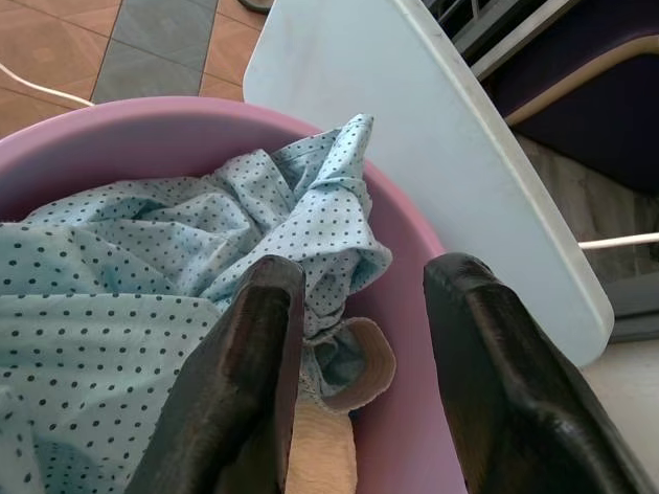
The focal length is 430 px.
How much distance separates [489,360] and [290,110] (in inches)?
12.72

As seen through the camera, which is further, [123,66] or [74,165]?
[123,66]

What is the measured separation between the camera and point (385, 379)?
0.941ft

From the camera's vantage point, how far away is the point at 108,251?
175 mm

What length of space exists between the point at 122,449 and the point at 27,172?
0.118 meters

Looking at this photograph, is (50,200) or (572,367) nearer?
(572,367)

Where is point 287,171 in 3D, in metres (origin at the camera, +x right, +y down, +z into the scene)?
(-0.025, -0.044, 0.247)

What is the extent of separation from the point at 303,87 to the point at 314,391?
0.228 meters

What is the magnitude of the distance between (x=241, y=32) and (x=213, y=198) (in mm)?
890

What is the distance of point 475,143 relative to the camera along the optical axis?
272 millimetres

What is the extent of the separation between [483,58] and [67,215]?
1.087 meters

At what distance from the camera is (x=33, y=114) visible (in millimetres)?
760

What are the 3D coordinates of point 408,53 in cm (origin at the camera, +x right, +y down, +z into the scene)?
(5.1, -12.5, 27.2)

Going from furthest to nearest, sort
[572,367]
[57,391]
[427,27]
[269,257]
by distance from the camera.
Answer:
[427,27]
[57,391]
[269,257]
[572,367]

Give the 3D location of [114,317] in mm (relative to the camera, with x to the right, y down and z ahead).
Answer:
(-81, 27, 160)

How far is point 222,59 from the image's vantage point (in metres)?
0.933

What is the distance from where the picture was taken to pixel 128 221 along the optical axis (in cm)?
19.8

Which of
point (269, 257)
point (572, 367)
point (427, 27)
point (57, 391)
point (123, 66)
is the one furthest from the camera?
point (123, 66)

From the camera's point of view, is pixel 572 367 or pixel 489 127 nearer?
pixel 572 367

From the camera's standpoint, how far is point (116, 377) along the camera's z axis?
156mm

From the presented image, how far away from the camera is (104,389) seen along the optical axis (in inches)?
6.03

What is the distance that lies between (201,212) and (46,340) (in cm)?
9.5

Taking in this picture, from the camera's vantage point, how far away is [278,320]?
0.230 feet
